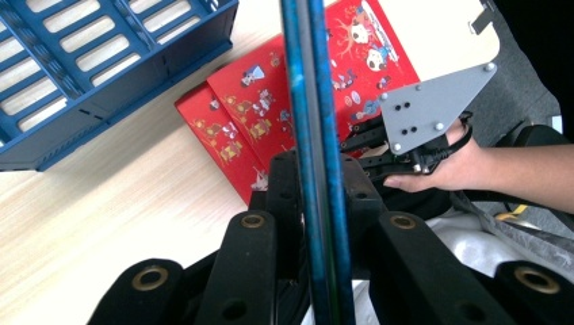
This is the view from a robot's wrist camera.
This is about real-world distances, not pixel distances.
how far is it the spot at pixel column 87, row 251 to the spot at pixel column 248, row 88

The Euclidean distance from the spot at pixel column 87, row 251 to the spot at pixel column 248, row 88 measures 250 mm.

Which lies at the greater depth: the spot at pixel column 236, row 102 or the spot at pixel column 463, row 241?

Comparing the spot at pixel column 463, row 241 and the spot at pixel column 236, row 102, the more distant object is the spot at pixel column 463, row 241.

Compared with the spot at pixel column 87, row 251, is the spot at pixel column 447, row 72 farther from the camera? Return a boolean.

true

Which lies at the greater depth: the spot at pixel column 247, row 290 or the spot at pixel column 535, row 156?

Comparing the spot at pixel column 247, row 290 with the spot at pixel column 535, row 156, the object at greater depth is the spot at pixel column 535, row 156.

